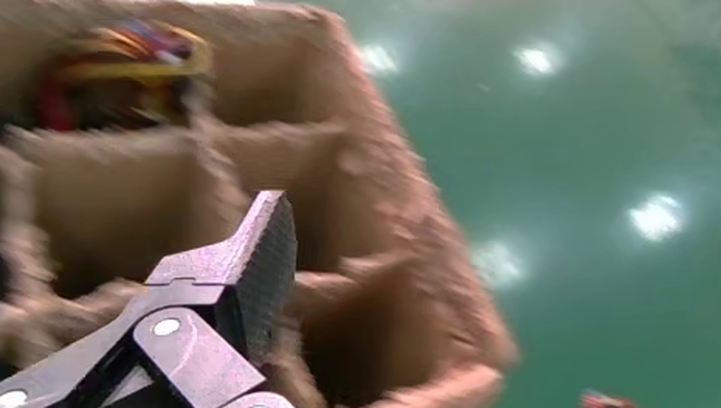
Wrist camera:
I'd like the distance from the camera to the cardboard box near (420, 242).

38.1 cm

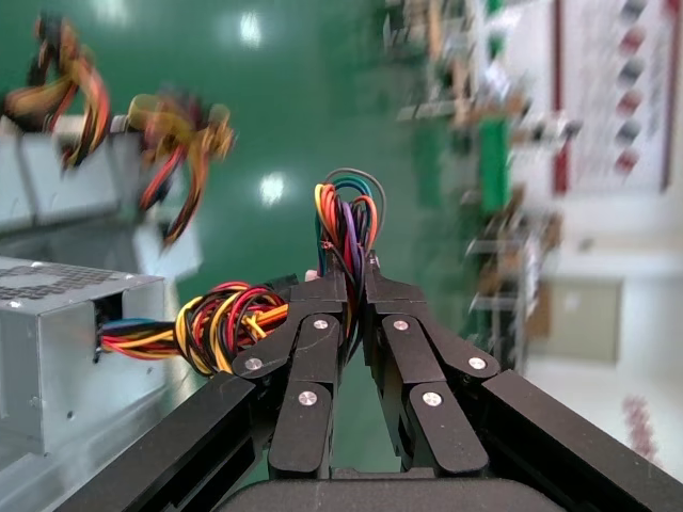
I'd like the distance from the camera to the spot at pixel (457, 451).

7.8 cm

